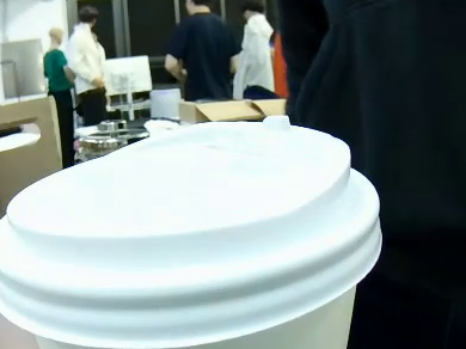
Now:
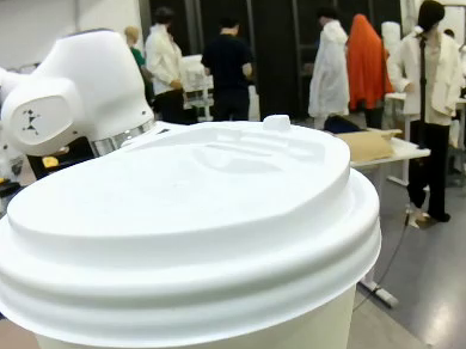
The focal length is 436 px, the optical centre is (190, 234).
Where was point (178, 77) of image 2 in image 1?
[101, 75]
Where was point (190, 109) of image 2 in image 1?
[114, 112]
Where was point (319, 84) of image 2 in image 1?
[243, 77]
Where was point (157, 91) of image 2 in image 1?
[79, 90]
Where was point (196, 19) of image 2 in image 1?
[123, 25]
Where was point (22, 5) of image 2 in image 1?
out of view
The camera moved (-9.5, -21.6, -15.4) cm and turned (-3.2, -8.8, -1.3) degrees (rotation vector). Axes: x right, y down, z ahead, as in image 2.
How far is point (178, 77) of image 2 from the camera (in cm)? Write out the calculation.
Match in image 1: (101, 75)
Lens distortion: too large to triangulate
Depth ≈ 421.2 cm
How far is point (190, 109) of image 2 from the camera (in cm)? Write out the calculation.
Match in image 1: (114, 112)
Lens distortion: too large to triangulate
Depth ≈ 501.0 cm
